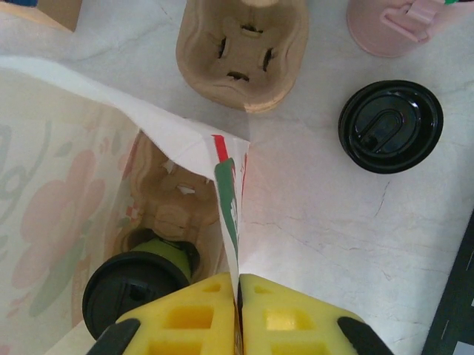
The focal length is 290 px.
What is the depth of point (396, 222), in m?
0.33
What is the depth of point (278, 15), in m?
0.25
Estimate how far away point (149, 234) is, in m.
0.30
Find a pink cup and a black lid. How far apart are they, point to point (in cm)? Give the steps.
Pink cup: pixel (389, 27), depth ≈ 25.3 cm
Black lid: pixel (390, 122), depth ≈ 29.1 cm
Difference in the image plane ≈ 7.9 cm
Depth difference = 29.1 - 25.3 = 3.8 cm
Distance = sqrt(difference in the image plane^2 + depth difference^2) = sqrt(7.9^2 + 3.8^2) = 8.8 cm
